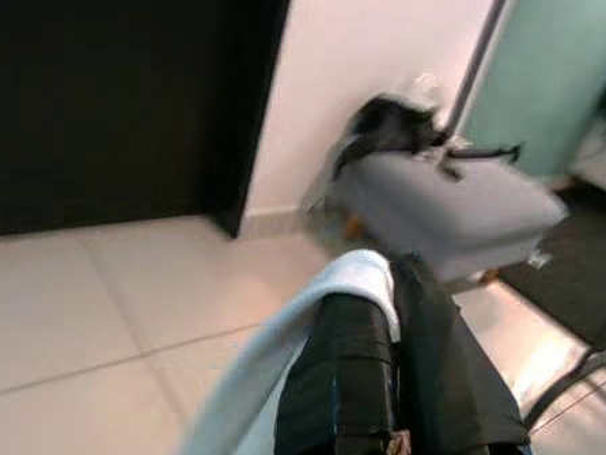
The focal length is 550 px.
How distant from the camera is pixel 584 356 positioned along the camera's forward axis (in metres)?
1.162

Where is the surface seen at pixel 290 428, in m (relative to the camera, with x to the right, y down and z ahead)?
(-0.002, 0.024, 0.067)

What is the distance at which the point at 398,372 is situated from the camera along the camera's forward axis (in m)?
0.075

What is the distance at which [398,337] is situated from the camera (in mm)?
81

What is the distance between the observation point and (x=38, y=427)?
36.73 inches

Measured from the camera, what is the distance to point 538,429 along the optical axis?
1198 millimetres

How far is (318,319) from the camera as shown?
0.082 metres

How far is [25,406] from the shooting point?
3.128ft

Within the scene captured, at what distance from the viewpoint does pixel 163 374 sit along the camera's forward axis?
42.37 inches

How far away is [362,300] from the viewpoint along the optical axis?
0.272ft

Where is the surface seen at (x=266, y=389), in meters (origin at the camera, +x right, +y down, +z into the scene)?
(-0.006, 0.027, 0.094)
